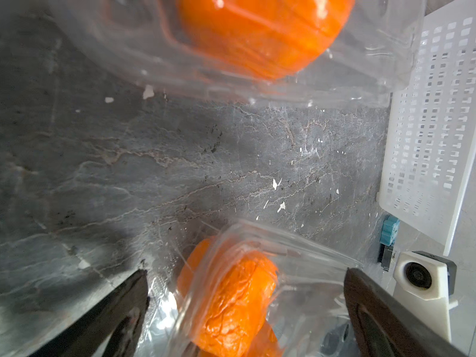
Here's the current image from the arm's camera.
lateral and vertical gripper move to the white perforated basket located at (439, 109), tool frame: 25.7 centimeters right and 3.6 centimeters up
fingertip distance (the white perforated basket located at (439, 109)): 33.4 centimeters
